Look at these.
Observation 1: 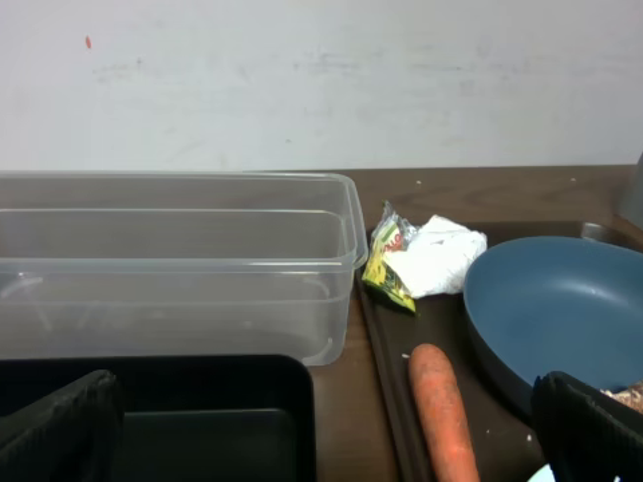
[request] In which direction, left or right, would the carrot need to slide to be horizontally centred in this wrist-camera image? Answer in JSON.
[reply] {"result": "left"}
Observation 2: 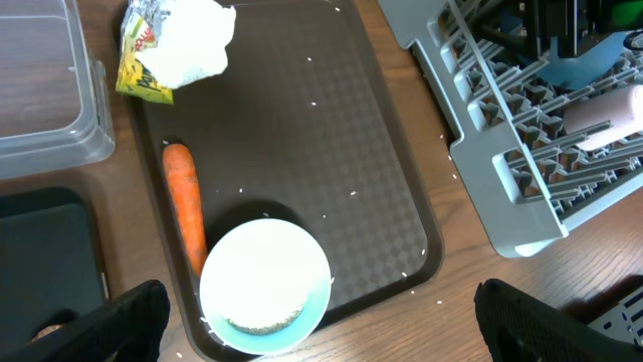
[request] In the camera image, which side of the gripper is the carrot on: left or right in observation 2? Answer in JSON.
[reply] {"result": "left"}
